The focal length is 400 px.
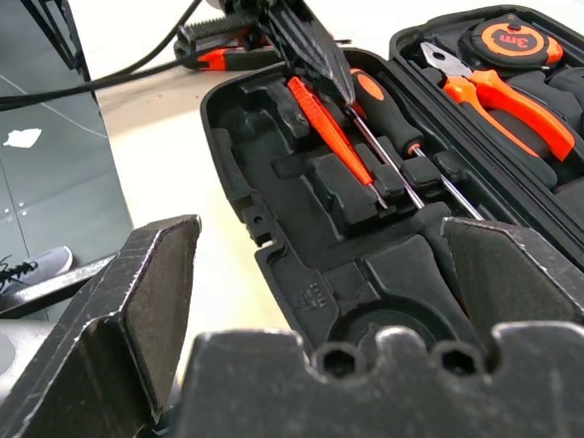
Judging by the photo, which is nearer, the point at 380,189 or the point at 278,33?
the point at 380,189

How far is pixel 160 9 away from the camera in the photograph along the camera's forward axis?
393mm

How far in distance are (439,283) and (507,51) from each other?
0.653ft

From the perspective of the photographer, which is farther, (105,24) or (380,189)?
(105,24)

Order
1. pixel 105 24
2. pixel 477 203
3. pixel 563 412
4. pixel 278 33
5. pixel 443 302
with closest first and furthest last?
pixel 563 412
pixel 443 302
pixel 477 203
pixel 278 33
pixel 105 24

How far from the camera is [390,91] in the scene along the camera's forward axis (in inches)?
10.84

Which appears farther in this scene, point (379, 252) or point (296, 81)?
point (296, 81)

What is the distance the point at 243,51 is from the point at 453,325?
262 mm

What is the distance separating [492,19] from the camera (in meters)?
0.309

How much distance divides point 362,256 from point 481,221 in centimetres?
11.7

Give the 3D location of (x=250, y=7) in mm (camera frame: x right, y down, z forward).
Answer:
(-31, -158, 295)

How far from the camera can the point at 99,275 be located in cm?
6.5

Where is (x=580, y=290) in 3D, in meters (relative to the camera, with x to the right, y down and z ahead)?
(0.045, 0.011, 0.061)

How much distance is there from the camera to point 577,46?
288 mm

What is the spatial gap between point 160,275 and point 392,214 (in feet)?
0.562

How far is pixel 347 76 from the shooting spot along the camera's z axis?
0.808 feet

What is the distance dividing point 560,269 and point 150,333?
6.9 cm

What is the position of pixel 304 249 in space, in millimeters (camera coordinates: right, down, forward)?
(8, 17, 221)

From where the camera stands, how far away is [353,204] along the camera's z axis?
0.219 metres

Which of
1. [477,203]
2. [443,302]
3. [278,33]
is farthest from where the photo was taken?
[278,33]

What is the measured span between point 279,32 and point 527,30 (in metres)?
0.191

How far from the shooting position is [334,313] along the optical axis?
184 millimetres

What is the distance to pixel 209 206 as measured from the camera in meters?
0.247
